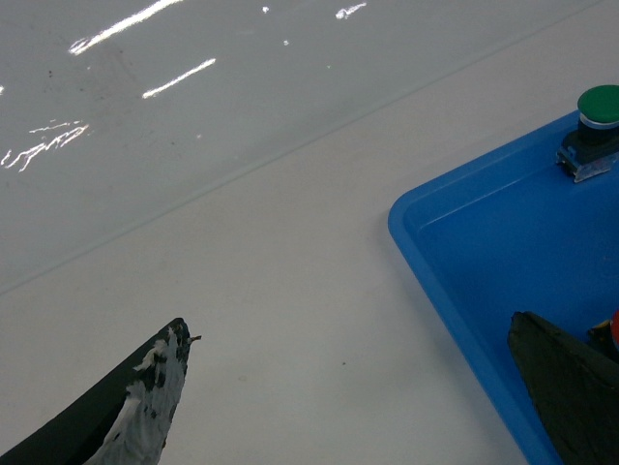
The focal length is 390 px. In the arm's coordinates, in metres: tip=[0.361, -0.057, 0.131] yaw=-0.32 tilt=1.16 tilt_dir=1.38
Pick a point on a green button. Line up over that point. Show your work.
Green button: pixel (598, 104)
Where the gripper would land: (425, 443)
Offset right in the image: about 0.167 m
Offset up in the image: about 0.207 m
Image right, in the arm's axes = (cos(yaw), sin(yaw)) = (cos(-0.32), sin(-0.32)) = (0.949, -0.315)
Image up, in the arm's axes = (-sin(yaw), cos(yaw)) = (0.315, 0.949)
Move = offset right * image right + offset up * image up = 0.167 * (0.949, -0.315) + 0.207 * (0.315, 0.949) = (0.224, 0.144) m
Goal = tip + move = (0.361, -0.057) + (0.224, 0.144) = (0.585, 0.087) m
Length of the move = sqrt(0.224^2 + 0.144^2) = 0.266 m
Lined up to begin with (within 0.02 m)? 0.266 >= 0.02, so no
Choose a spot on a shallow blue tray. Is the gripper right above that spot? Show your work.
Shallow blue tray: pixel (499, 237)
Where the gripper would land: (425, 443)
Offset right in the image: about 0.088 m
Offset up in the image: about 0.154 m
Image right, in the arm's axes = (cos(yaw), sin(yaw)) = (cos(-0.32), sin(-0.32)) = (0.949, -0.315)
Image up, in the arm's axes = (-sin(yaw), cos(yaw)) = (0.315, 0.949)
Move = offset right * image right + offset up * image up = 0.088 * (0.949, -0.315) + 0.154 * (0.315, 0.949) = (0.132, 0.118) m
Goal = tip + move = (0.361, -0.057) + (0.132, 0.118) = (0.493, 0.061) m
Length of the move = sqrt(0.132^2 + 0.118^2) = 0.177 m
Lined up (within 0.02 m)? 0.177 >= 0.02, so no
